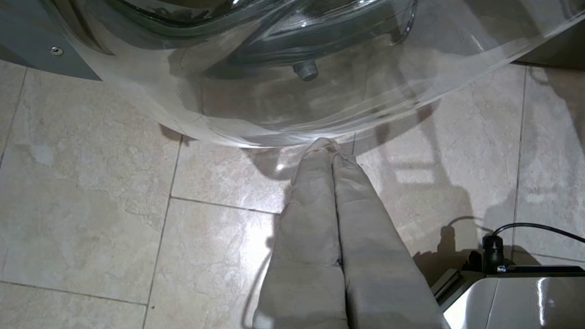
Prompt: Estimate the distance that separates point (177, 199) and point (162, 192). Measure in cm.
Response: 3.5

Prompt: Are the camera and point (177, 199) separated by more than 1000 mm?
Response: no

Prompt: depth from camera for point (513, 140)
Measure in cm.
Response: 73.7

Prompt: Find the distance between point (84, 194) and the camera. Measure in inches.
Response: 28.0

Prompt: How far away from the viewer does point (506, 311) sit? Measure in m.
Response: 0.432

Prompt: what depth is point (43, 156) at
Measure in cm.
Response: 72.4

